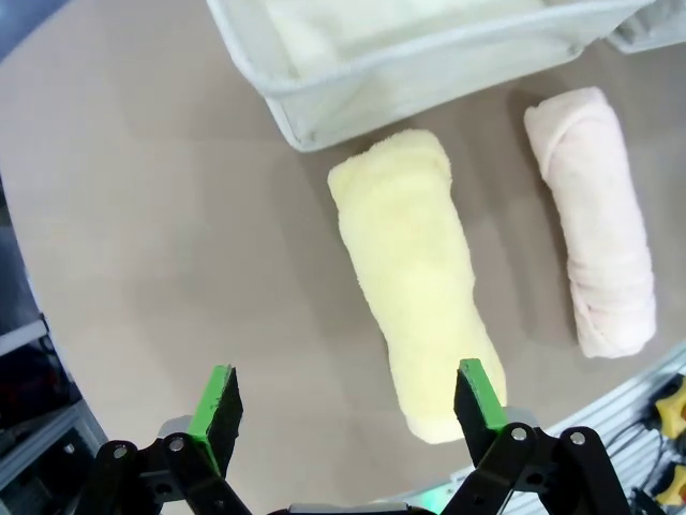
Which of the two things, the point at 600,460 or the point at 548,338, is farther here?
the point at 548,338

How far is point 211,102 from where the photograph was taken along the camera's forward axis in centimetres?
28.1

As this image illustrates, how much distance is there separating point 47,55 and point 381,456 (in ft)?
1.675

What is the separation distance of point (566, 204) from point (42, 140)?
45.9cm

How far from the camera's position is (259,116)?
11.14 inches

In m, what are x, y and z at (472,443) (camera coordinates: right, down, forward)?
(0.040, 0.056, 0.107)

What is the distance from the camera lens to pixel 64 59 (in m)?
0.273

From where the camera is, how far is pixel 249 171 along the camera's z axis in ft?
0.946

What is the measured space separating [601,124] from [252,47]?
224 millimetres

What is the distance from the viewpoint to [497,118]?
28.1 centimetres

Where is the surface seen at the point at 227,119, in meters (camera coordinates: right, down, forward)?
(-0.089, -0.113, 0.283)

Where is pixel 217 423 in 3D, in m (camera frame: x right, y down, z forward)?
(-0.039, 0.050, 0.110)

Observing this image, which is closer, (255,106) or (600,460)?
(600,460)

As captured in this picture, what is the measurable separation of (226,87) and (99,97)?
126 millimetres

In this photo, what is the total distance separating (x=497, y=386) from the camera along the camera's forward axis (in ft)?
0.810

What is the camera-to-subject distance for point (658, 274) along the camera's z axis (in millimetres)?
295

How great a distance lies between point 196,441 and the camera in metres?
0.096

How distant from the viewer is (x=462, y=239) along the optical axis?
0.788 ft

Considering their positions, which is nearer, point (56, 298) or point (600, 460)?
point (600, 460)

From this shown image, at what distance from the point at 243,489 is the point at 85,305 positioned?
0.756ft

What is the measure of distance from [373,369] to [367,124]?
191 mm
